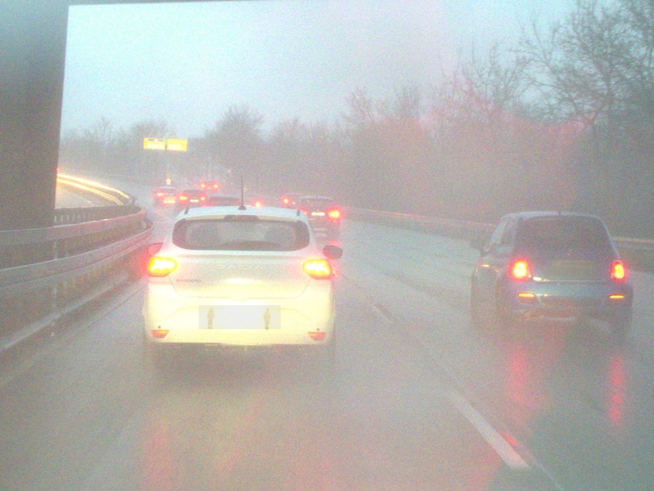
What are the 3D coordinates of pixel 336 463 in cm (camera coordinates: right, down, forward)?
(8, 176, 1361)

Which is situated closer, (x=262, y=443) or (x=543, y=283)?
(x=262, y=443)

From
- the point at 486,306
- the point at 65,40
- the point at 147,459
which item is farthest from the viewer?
the point at 65,40

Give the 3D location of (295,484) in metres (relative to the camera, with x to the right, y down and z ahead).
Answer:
(-0.25, 1.91, 13.52)

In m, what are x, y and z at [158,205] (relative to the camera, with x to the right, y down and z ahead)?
(-1.38, -0.33, 13.67)

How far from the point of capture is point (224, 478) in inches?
533

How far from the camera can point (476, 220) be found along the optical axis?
19245 mm

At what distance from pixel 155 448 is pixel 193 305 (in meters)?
1.19

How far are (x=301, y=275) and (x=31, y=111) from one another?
10.7 m

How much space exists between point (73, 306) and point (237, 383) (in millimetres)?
1467

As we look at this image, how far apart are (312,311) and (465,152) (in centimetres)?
584

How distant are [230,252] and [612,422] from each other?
7111 millimetres

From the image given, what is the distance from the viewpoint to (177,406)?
533 inches

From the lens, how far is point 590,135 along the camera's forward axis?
1911 cm

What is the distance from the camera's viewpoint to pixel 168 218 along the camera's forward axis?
45.2ft

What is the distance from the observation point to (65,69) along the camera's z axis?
28.3 m

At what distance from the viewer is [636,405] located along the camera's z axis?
19059 millimetres

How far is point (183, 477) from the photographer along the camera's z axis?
1352cm

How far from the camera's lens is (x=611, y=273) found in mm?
19156

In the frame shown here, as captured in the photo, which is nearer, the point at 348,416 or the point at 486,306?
the point at 348,416

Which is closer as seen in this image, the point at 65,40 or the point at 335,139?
the point at 335,139

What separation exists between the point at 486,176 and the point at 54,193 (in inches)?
439

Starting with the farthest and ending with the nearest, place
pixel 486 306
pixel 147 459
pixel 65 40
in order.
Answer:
pixel 65 40 → pixel 486 306 → pixel 147 459
